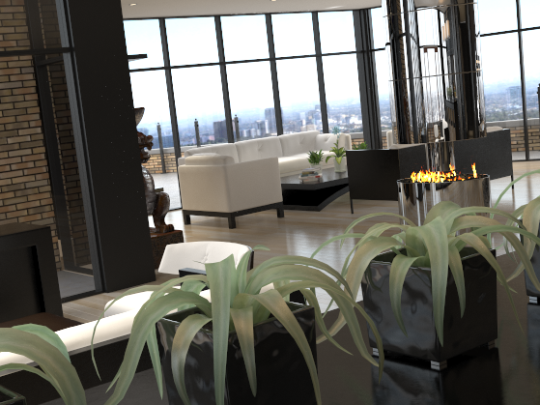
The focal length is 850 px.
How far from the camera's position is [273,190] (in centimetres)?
1029

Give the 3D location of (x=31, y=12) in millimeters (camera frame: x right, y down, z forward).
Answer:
(-1889, -1506, 6695)

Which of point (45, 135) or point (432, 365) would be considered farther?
point (45, 135)

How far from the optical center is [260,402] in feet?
3.38

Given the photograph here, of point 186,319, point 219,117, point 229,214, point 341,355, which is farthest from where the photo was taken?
point 219,117

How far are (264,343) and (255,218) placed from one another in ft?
31.2

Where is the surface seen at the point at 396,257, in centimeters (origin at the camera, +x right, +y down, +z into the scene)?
(19, 8, 126)

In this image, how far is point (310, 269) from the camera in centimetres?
111

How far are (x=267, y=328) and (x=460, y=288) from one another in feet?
1.04

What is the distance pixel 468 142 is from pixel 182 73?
4377mm

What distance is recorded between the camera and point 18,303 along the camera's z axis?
5.95 meters

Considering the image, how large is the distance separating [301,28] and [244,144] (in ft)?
7.85

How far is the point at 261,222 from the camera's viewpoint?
33.3 ft

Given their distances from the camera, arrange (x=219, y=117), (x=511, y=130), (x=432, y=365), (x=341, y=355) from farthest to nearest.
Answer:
(x=511, y=130), (x=219, y=117), (x=341, y=355), (x=432, y=365)

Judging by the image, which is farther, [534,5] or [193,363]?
[534,5]

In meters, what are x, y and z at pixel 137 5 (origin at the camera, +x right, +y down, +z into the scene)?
(-1.61, -2.40, 10.36)

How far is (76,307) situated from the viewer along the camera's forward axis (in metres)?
6.66

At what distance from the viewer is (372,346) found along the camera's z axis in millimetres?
1347

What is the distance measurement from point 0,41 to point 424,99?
3707mm

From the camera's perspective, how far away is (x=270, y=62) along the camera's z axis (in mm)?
13409

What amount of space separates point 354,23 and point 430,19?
7.03 metres

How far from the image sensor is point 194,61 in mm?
12494

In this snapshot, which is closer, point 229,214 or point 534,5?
point 229,214
